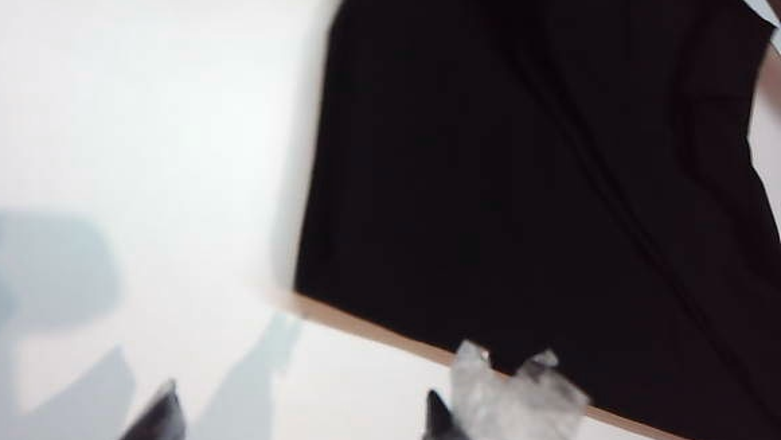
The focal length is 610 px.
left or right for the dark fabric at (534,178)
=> Right.
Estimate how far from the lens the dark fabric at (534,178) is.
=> 29.9 centimetres.
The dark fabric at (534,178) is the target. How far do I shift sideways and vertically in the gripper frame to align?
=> 9.2 centimetres right, 6.9 centimetres down.
